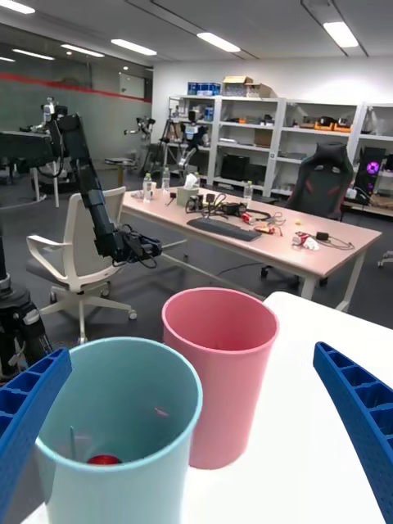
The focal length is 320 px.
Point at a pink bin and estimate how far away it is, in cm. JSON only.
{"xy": [223, 368], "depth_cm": 38.7}
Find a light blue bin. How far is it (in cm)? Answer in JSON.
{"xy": [149, 408], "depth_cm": 40.0}
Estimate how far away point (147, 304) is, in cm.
253.1
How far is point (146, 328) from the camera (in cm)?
223.8
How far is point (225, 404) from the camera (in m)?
0.417
